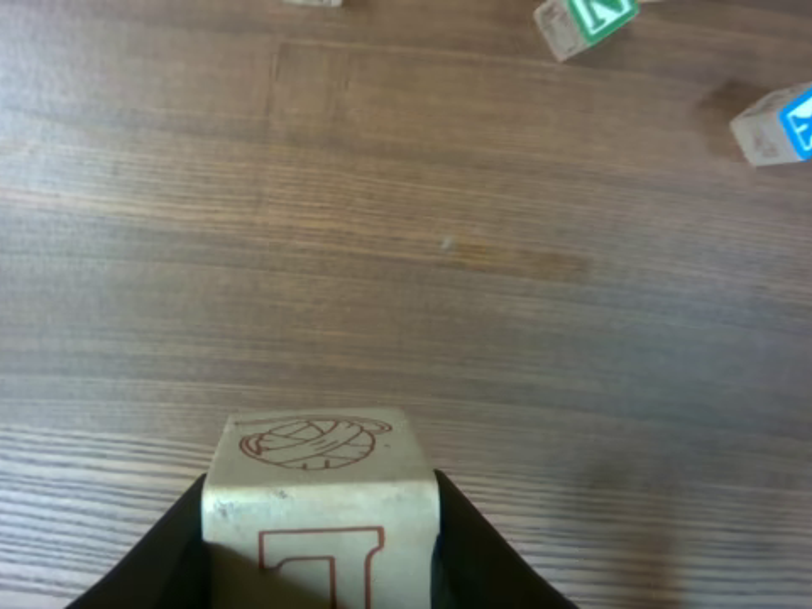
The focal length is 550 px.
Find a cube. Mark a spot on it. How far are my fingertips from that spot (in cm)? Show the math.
Where the fingertips would meet: at (319, 500), depth ≈ 9.5 cm
Cube: at (320, 491), depth ≈ 7.1 cm
Forward = object depth - fingertip depth = 7.1 - 9.5 = -2.4 cm
Right of the fingertips ≈ 0.0 cm
Down from the fingertips ≈ -1.0 cm
Total distance = √(forward² + right² + down²) = √((-2.4)² + 0.0² + (-1.0)²) = 2.6 cm
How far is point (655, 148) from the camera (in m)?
0.301
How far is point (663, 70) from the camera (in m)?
0.295
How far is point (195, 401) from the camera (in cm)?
30.7
